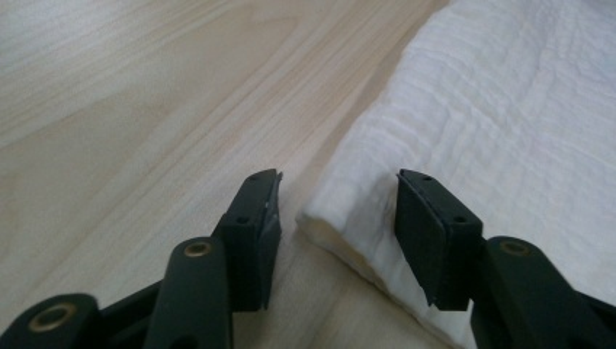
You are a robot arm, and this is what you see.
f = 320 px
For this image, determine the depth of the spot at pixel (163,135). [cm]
12.2 cm
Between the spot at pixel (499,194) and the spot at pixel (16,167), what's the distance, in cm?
18.5 cm
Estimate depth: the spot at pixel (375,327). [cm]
10.5 cm
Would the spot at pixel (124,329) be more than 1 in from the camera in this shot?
Yes
